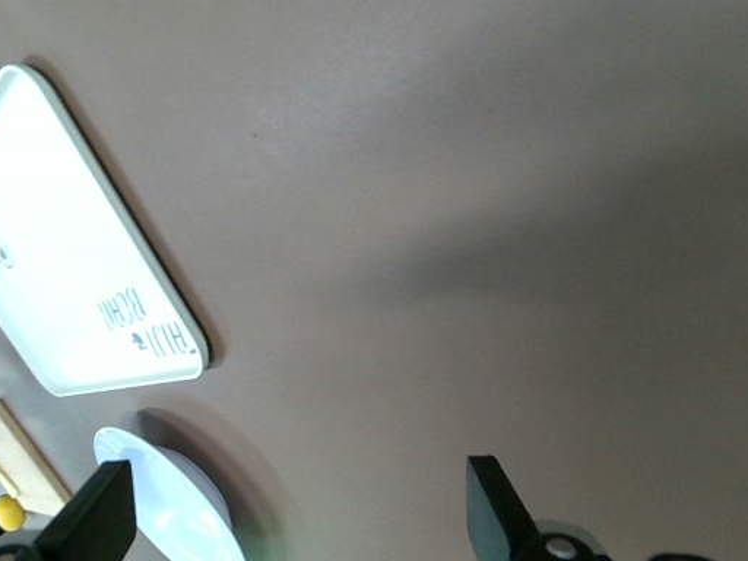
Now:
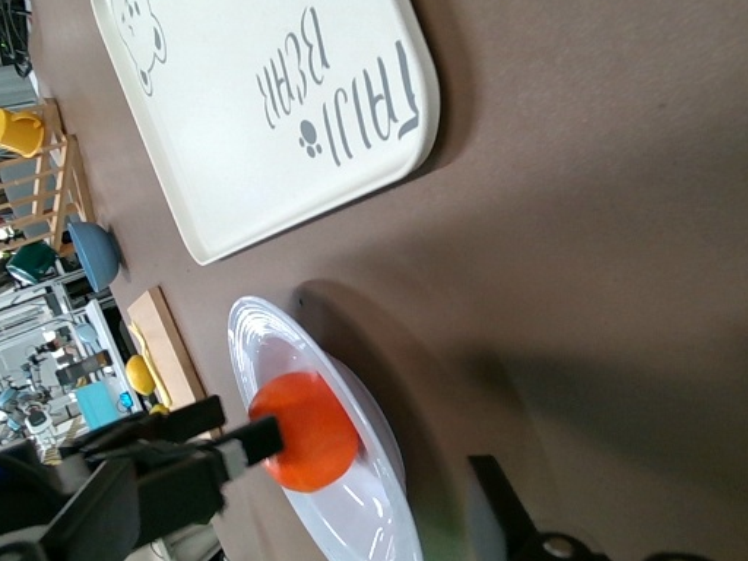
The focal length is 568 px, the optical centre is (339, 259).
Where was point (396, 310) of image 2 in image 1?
[205, 426]
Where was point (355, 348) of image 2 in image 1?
[185, 444]
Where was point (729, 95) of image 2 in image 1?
[302, 370]
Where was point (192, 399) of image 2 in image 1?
[46, 487]
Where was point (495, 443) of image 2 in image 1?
[266, 486]
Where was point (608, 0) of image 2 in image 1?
[261, 332]
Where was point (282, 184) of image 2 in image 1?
[122, 358]
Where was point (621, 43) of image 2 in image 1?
[269, 346]
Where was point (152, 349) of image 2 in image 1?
out of view
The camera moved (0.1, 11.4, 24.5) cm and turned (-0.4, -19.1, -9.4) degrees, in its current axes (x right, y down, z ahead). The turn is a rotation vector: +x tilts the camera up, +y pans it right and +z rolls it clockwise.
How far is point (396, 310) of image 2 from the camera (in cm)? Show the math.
Match in image 1: (205, 426)
Lens distortion: small
With the camera's turn undone = (205, 426) rotated by (0.4, 19.1, 9.4) degrees = (372, 409)
Disparity in y = 409 − 310 = 99 px
Pixels from centre = 409 − 259 = 150 px
Depth = (focal length × move down − pixels from centre × move ahead) ÷ disparity = (568 × 11.4 − 150 × 24.5) ÷ 99 = (6475.2 − 3675) ÷ 99 = 2800.2 ÷ 99 = 28.3 cm
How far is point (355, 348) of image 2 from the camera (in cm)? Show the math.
Match in image 1: (185, 444)
Lens distortion: small
With the camera's turn undone = (185, 444) rotated by (0.4, 19.1, 9.4) degrees = (351, 421)
Disparity in y = 421 − 348 = 73 px
Pixels from centre = 421 − 259 = 162 px
Depth = (focal length × move down − pixels from centre × move ahead) ÷ disparity = (568 × 11.4 − 162 × 24.5) ÷ 73 = (6475.2 − 3969) ÷ 73 = 2506.2 ÷ 73 = 34.3 cm
